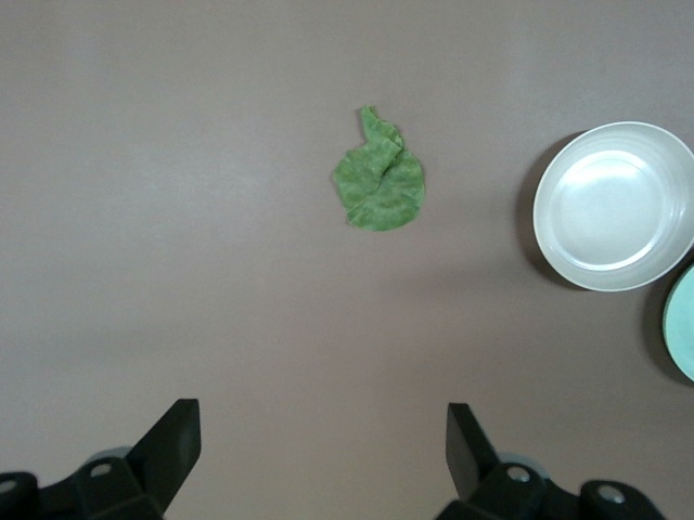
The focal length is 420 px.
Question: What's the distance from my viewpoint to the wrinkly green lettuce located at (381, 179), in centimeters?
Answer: 50.8 centimeters.

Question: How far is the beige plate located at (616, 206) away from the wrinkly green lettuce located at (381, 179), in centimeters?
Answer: 28.6 centimeters.

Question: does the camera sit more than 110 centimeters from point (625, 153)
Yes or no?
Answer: No.

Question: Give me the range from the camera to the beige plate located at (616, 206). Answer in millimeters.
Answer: 503 millimeters.

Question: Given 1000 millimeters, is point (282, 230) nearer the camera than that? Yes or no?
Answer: Yes.

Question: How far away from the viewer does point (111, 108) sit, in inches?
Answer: 19.8 inches.

